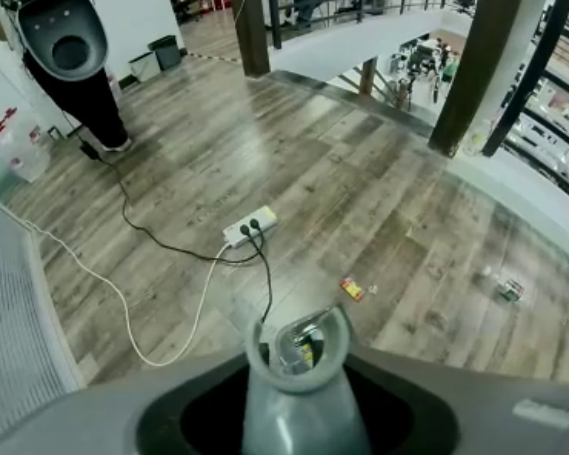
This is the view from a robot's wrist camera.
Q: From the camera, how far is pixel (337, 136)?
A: approximately 1167 millimetres
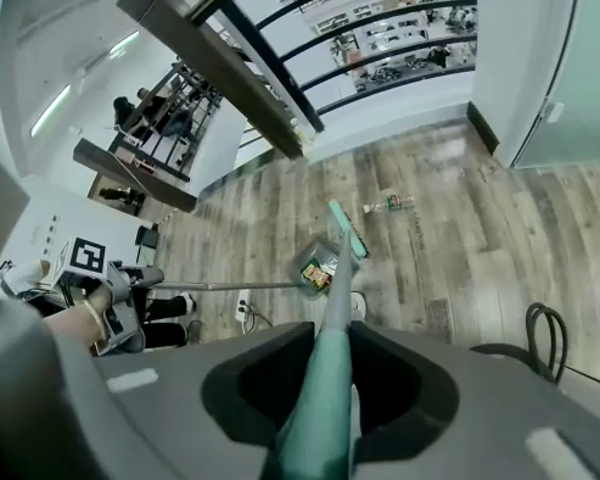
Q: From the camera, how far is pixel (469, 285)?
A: approximately 520 millimetres
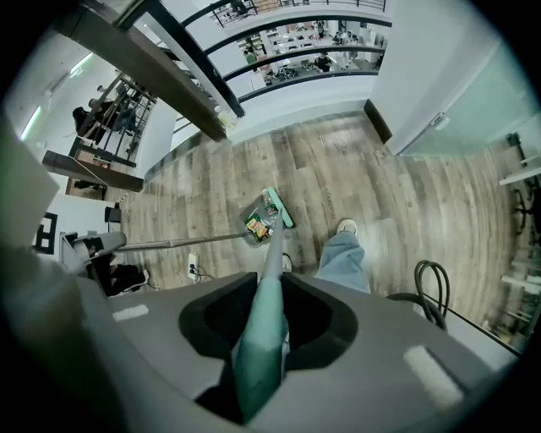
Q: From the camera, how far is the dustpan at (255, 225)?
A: approximately 765 millimetres
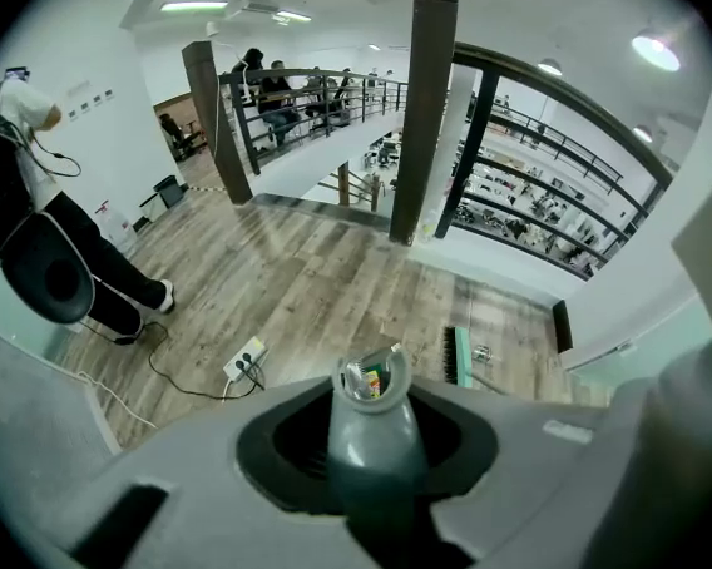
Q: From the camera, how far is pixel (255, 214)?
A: approximately 1358 millimetres
